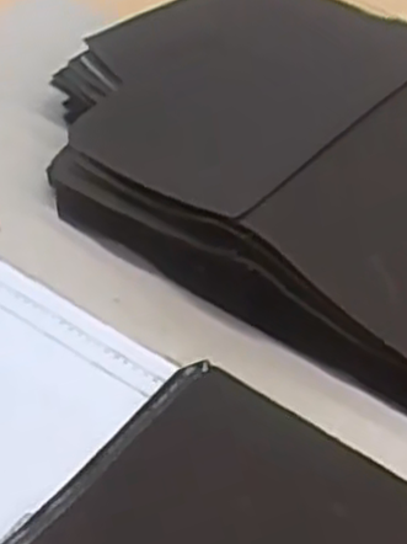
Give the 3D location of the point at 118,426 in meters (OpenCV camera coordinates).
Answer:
(-0.033, 0.060, 0.339)

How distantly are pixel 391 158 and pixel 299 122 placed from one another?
4.4 centimetres

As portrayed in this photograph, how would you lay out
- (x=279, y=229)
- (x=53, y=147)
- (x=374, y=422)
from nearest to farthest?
(x=374, y=422), (x=279, y=229), (x=53, y=147)

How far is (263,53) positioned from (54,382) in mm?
193

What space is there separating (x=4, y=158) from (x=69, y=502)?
190 millimetres

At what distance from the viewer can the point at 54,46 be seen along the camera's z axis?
18.57 inches

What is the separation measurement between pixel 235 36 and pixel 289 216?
0.415 ft

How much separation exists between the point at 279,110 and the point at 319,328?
111 millimetres

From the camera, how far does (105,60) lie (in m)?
0.457

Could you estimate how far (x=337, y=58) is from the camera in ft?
1.392

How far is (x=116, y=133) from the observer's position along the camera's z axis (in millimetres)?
427

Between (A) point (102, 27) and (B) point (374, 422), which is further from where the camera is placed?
(A) point (102, 27)

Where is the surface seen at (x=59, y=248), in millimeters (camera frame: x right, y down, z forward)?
(-64, -10, 405)

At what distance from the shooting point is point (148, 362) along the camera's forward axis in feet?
1.177

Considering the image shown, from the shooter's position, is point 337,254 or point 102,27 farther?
point 102,27

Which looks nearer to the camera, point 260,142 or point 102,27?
point 260,142

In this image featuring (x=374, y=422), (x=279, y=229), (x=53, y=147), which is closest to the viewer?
(x=374, y=422)

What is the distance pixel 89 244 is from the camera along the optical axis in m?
0.402

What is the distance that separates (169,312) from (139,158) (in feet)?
0.247

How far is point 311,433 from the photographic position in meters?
0.330

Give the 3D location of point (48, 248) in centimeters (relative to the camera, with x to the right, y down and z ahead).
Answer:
(-6.9, -1.0, 40.6)

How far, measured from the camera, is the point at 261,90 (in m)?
0.420

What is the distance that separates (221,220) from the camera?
369mm
